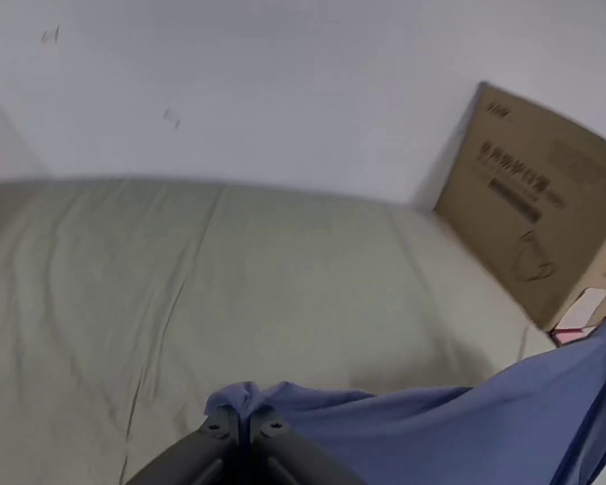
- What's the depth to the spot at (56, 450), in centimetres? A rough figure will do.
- 22 cm
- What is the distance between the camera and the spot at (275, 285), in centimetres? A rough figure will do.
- 56 cm
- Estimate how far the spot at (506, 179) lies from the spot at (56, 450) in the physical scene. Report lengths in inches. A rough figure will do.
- 46 in
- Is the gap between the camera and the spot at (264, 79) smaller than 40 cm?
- no
